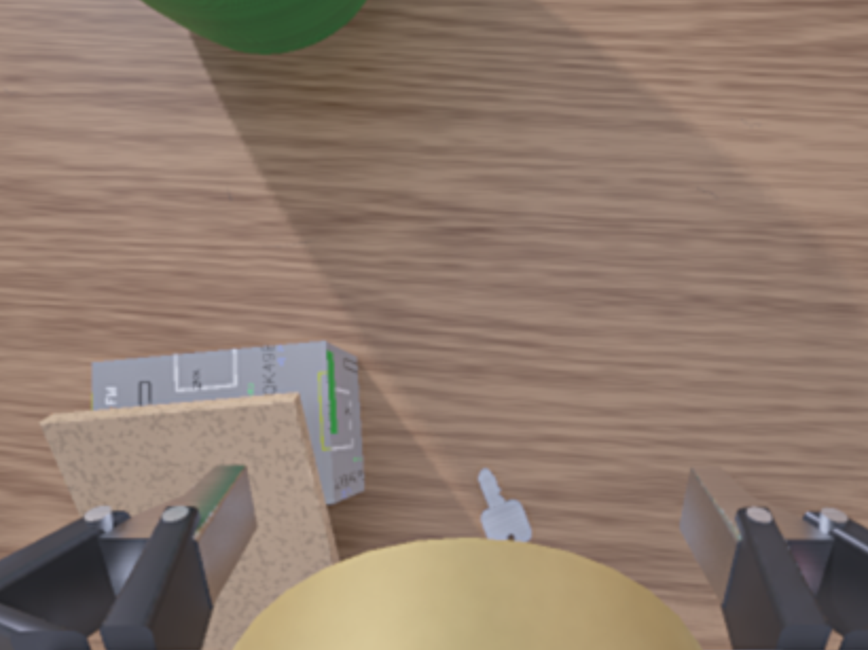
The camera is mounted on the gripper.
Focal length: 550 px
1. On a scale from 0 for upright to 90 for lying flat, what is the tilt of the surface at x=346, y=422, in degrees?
0
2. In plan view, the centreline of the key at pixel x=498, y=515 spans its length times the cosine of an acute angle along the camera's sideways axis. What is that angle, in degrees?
69
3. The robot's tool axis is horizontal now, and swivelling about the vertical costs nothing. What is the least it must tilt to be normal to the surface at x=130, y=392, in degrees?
90
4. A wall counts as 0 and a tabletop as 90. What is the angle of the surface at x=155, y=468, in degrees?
62
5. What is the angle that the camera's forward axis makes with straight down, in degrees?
13
